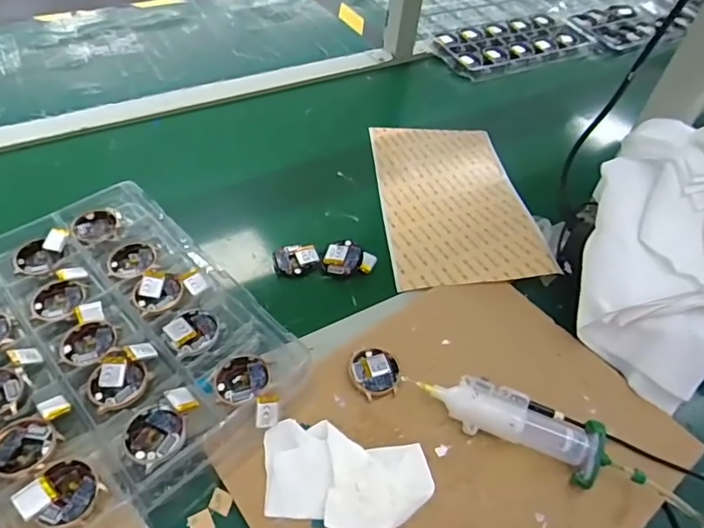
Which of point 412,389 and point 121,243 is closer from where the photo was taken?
point 412,389

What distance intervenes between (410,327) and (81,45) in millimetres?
682

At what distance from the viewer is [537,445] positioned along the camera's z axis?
40.4 centimetres

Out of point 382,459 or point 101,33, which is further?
point 101,33

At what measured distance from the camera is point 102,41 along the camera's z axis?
80.3 cm

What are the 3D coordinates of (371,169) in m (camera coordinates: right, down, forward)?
(0.024, -0.122, 0.667)

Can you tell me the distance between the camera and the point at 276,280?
1.745 ft

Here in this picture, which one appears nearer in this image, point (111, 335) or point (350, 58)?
point (111, 335)

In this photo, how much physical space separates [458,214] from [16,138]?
544 millimetres

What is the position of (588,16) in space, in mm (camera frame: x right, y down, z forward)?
(470, -494, 1038)

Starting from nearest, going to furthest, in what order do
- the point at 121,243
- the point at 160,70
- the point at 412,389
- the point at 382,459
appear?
the point at 382,459 → the point at 412,389 → the point at 121,243 → the point at 160,70

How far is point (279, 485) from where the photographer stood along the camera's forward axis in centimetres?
37.9

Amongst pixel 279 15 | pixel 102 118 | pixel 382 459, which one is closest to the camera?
pixel 382 459

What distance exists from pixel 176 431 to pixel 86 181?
0.384 m

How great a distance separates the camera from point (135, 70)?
0.761 m

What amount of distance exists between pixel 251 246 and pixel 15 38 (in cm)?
56.3

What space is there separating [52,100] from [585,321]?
2.332 feet

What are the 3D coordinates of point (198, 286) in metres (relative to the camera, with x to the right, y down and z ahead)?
(-0.139, 0.020, 0.472)

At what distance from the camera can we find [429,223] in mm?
601

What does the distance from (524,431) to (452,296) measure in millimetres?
152

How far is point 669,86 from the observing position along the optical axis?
21.37 inches

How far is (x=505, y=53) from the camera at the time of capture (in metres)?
0.900

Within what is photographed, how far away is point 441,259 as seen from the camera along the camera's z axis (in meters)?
0.552
